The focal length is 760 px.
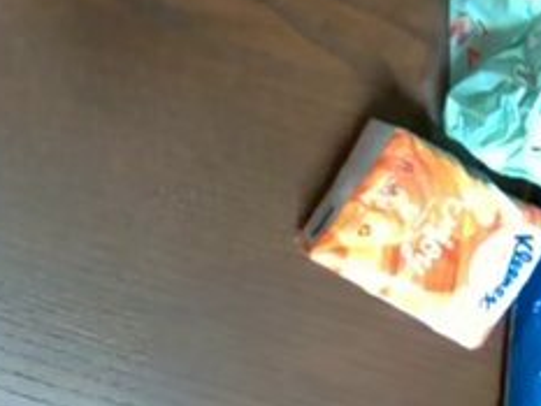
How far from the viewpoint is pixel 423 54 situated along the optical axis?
0.932ft

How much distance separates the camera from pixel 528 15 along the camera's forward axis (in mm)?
250

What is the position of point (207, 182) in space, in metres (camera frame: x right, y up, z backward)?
(-0.023, 0.007, -0.272)

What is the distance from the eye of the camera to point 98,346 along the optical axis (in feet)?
0.887

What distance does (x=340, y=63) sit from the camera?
0.911 ft

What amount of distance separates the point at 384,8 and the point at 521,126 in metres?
0.066

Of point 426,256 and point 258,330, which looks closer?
point 426,256

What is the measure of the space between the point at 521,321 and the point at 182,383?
0.128 m

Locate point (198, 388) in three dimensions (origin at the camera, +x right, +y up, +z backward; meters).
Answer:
(-0.028, -0.070, -0.281)

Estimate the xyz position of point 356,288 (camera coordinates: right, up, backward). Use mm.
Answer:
(31, -32, -290)

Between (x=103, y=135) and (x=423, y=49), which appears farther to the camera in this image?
(x=423, y=49)

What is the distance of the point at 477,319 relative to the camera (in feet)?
0.891

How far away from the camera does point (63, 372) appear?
0.881 ft

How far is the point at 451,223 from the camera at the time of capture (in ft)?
0.863

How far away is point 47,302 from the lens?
0.264 meters

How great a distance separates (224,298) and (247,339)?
0.019 m

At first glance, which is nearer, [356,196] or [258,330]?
[356,196]

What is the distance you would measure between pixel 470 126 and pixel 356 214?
0.048 metres

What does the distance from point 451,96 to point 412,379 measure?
10.9 cm

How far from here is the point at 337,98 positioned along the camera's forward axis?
0.916ft

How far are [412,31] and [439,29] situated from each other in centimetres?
1.0
